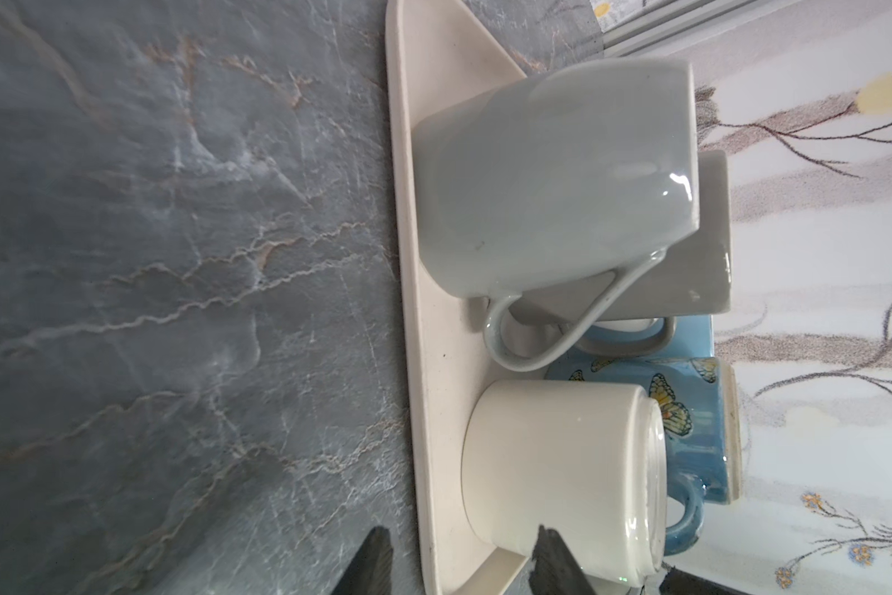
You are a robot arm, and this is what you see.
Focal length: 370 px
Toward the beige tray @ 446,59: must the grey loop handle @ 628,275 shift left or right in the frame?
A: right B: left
B: left
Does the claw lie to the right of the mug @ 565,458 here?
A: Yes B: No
B: No
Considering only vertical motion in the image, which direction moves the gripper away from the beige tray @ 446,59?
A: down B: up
A: down
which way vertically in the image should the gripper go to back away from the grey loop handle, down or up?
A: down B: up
A: down
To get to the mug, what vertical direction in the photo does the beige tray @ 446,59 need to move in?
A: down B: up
A: down
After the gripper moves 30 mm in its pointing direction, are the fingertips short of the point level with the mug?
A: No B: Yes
B: Yes
